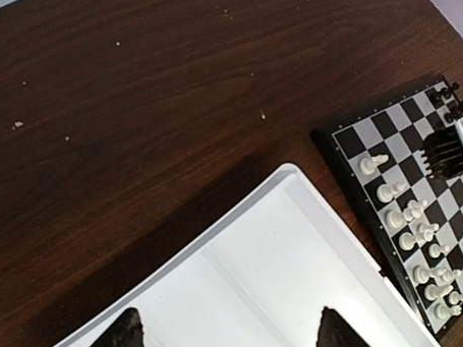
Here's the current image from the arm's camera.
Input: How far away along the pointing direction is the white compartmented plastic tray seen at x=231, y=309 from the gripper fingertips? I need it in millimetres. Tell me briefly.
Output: Estimated 129 millimetres.
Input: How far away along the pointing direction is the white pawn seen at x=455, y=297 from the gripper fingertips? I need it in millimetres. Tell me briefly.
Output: Estimated 149 millimetres.
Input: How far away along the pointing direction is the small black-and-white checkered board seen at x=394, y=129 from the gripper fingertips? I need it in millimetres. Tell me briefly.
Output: Estimated 296 millimetres.
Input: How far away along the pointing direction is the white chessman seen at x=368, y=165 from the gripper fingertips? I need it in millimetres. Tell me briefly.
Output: Estimated 241 millimetres.
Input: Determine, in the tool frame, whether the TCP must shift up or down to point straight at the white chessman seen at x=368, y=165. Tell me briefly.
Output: Go down.
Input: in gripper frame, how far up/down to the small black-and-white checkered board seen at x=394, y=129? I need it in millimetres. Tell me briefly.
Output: Shift 48 millimetres down.
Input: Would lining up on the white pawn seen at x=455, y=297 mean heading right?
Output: Yes.
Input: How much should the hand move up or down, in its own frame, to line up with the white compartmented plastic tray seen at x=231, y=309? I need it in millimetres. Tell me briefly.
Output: It's 152 millimetres down in the gripper's frame.
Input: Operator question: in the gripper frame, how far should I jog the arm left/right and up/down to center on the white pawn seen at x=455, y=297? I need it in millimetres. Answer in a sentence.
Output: It's 254 millimetres right and 192 millimetres down in the gripper's frame.
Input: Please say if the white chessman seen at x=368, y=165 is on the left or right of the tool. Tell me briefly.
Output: Going by the photo, right.
